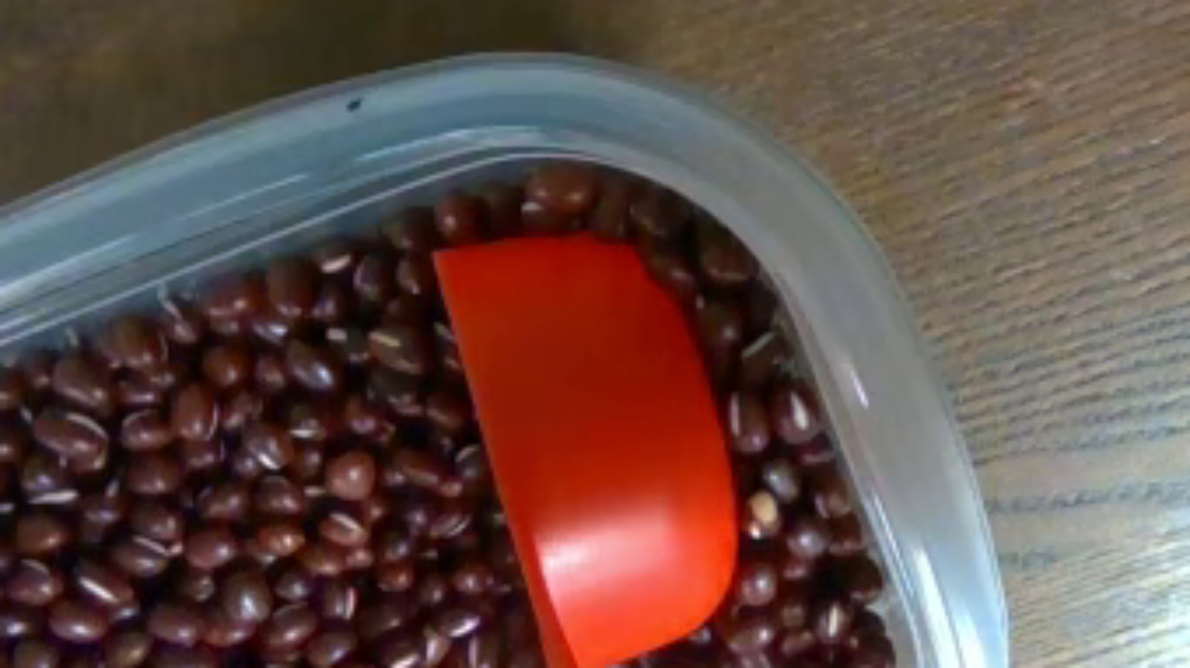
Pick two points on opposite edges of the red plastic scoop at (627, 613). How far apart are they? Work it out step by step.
Real size ≈ 2.4 cm
Edge pixels: (543, 638), (725, 586)
Size in the image = sqrt((725 - 543)^2 + (638 - 586)^2) = 189 px
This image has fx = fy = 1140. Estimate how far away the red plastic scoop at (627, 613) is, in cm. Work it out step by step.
Depth = focal length * real size / size in the image = 1140 * 2.4 / 189 = 14.5 cm
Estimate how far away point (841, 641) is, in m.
0.156
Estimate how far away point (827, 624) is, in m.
0.155
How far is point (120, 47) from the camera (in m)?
0.182
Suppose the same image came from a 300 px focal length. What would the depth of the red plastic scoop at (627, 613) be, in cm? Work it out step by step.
Depth = focal length * real size / size in the image = 300 * 2.4 / 189 = 3.8 cm
